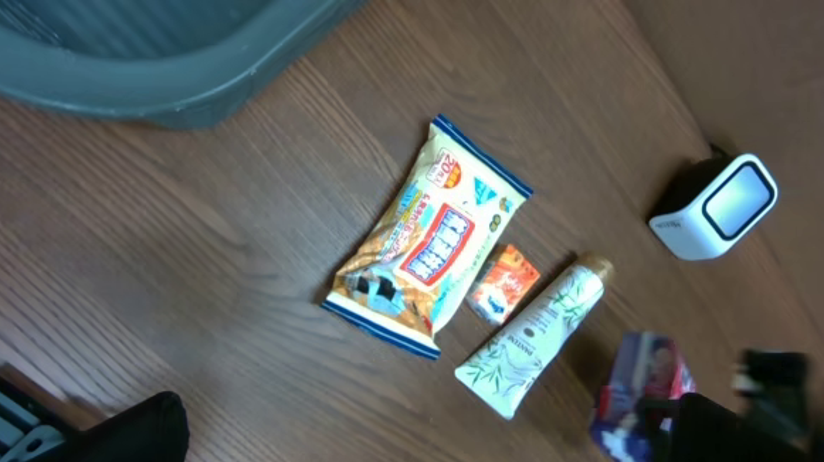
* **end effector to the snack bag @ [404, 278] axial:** 334 millimetres
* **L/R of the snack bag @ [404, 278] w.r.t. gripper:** left
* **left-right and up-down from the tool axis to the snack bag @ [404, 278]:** left by 16 millimetres, down by 151 millimetres
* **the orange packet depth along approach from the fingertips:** 366 millimetres
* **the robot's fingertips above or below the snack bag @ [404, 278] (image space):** below
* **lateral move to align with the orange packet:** right by 94 millimetres
